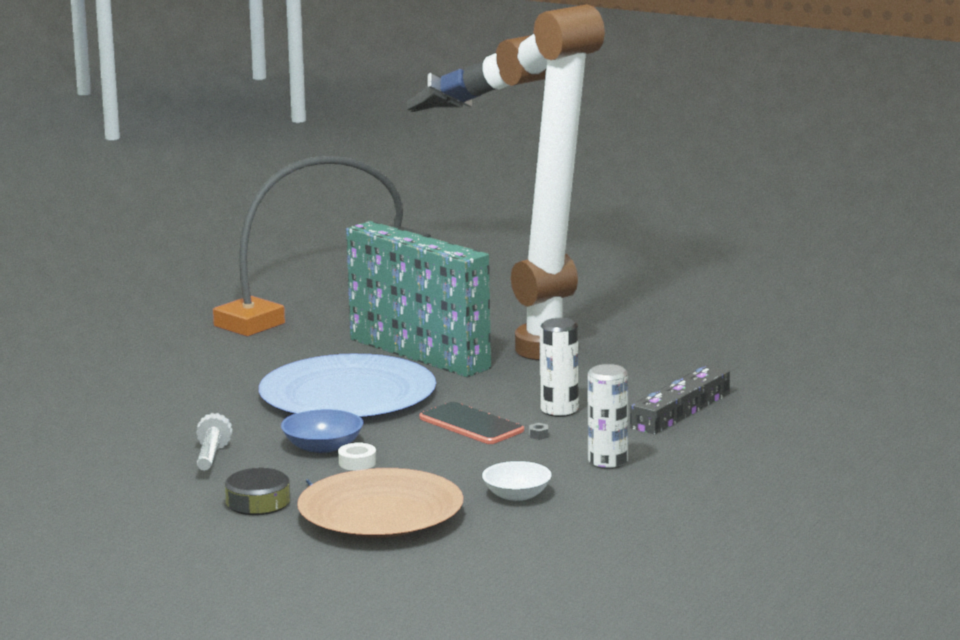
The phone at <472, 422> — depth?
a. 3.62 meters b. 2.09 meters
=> a
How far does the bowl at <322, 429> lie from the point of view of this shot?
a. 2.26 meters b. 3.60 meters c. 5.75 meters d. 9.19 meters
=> b
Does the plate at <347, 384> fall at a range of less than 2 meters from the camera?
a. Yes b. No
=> b
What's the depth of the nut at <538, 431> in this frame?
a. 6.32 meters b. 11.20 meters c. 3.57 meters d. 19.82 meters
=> c
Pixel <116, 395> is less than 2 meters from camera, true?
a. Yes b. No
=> b
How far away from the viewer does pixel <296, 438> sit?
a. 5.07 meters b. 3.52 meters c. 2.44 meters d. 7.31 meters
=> b
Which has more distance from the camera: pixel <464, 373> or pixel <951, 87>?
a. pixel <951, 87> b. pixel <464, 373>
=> a
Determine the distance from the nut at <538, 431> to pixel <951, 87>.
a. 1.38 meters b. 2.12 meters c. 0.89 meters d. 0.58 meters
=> b
